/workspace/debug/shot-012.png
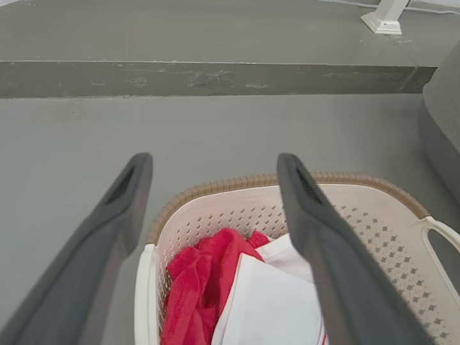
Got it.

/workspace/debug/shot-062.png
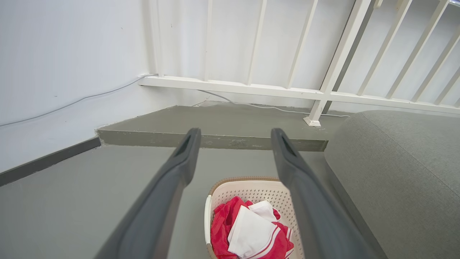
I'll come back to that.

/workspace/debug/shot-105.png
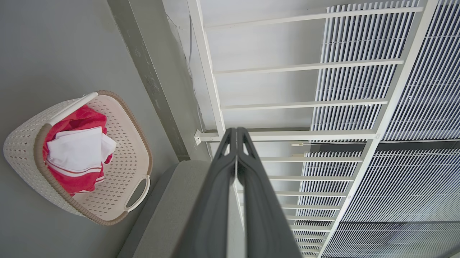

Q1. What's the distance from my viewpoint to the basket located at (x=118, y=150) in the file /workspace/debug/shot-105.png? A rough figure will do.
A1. around 53 cm

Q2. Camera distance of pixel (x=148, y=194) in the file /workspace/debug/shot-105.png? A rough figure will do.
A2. around 70 cm

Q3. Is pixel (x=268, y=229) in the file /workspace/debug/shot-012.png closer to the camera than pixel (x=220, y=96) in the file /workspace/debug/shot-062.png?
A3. yes

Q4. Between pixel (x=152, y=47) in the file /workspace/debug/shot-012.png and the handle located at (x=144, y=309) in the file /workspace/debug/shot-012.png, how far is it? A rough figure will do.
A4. around 45 cm

